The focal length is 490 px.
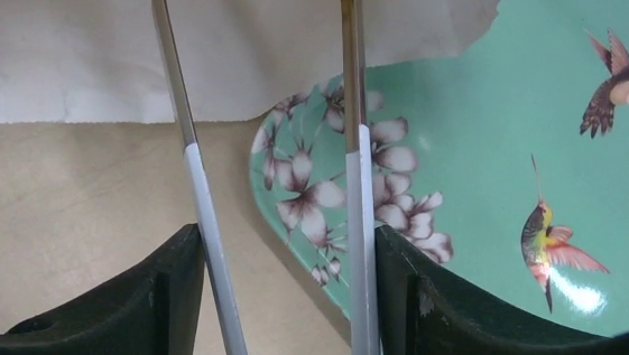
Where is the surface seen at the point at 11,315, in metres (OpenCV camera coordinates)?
(-0.162, 0.074, 0.249)

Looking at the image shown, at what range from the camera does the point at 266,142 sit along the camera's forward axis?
0.254 meters

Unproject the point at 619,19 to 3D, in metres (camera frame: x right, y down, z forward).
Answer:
(0.175, -0.091, 0.284)

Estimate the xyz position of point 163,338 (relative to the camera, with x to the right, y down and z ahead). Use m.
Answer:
(-0.031, 0.033, 0.098)

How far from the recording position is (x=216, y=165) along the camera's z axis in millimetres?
264

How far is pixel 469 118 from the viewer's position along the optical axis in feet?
0.894

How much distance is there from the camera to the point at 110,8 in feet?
0.870

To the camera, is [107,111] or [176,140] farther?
[176,140]

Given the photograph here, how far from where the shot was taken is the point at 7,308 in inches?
9.82

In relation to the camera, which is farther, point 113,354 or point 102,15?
point 102,15

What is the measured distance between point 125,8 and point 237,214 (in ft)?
0.430

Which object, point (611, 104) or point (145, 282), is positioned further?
point (611, 104)

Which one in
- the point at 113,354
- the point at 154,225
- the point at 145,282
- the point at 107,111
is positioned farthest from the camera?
the point at 154,225

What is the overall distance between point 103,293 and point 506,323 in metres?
0.072

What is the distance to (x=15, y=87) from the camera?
0.693 ft

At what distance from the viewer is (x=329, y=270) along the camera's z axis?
257 mm

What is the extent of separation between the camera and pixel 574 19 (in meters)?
0.283

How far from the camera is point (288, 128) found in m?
0.263

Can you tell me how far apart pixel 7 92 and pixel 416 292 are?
0.202m

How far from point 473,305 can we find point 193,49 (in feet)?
0.740

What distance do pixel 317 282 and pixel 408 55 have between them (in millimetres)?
127

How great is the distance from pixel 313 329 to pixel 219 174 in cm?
9.8

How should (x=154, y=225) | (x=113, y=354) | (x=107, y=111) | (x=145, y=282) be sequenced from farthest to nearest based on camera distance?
(x=154, y=225) → (x=107, y=111) → (x=145, y=282) → (x=113, y=354)
